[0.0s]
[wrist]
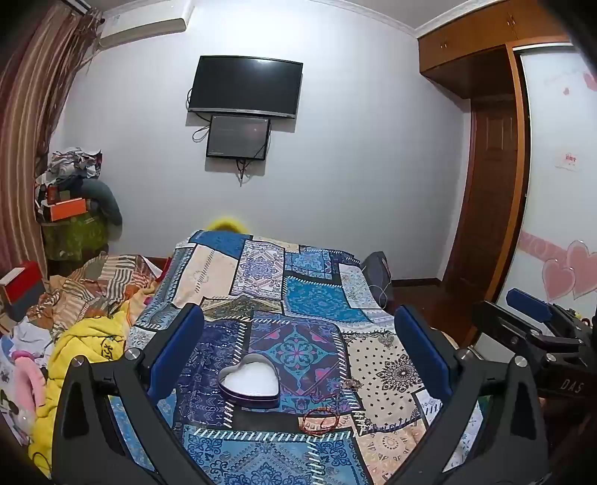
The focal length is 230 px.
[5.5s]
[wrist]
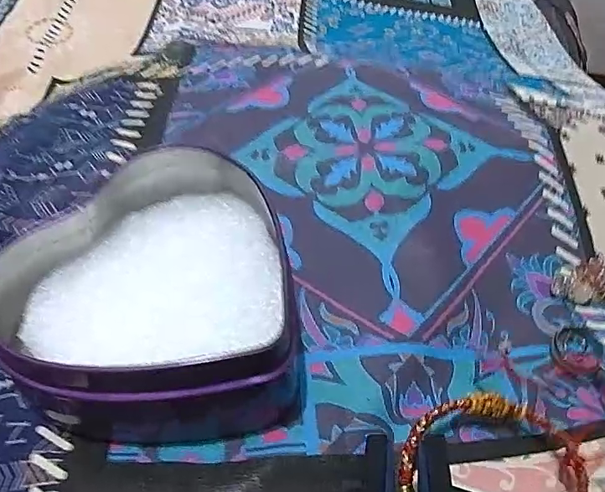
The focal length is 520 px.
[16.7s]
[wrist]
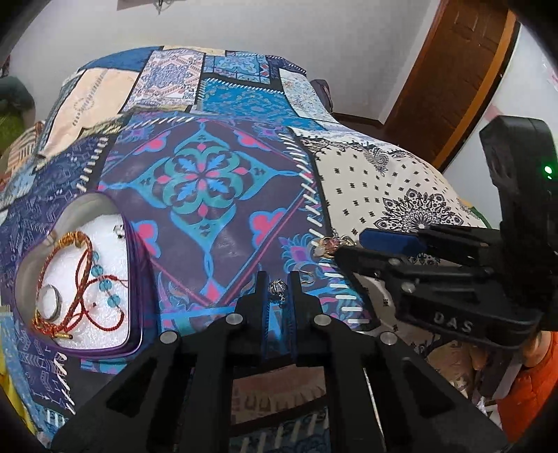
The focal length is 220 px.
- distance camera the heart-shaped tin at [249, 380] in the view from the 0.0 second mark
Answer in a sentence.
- I'd estimate 30.9cm.
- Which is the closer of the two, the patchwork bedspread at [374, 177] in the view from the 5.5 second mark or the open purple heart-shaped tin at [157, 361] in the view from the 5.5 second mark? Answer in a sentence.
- The open purple heart-shaped tin is closer.
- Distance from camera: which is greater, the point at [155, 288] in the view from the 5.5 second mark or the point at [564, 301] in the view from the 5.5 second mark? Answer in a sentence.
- The point at [564, 301] in the view from the 5.5 second mark lies farther out.
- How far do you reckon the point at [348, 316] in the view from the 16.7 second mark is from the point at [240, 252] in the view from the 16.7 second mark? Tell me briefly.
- Best guess: 8.6cm.
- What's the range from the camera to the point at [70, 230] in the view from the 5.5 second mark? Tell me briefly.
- Looks like 16.3cm.
